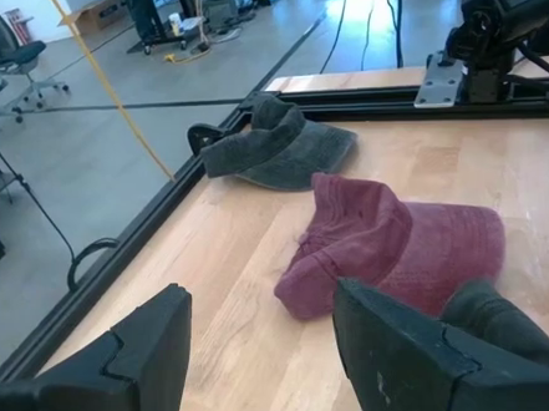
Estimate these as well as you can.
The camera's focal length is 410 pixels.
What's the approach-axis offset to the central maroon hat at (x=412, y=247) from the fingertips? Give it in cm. around 23.2 cm
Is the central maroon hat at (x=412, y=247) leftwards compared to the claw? no
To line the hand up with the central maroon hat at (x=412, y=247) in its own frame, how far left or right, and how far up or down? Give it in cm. right 15.9 cm and down 9.0 cm
